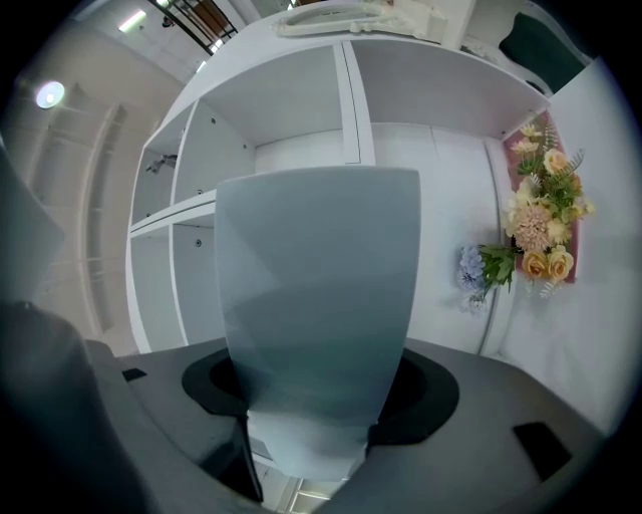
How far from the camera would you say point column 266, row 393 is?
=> ~6.8 cm
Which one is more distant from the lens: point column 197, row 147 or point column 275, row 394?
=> point column 197, row 147
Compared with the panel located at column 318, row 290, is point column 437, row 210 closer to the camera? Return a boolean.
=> false
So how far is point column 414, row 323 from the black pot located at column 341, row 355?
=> black pot not visible
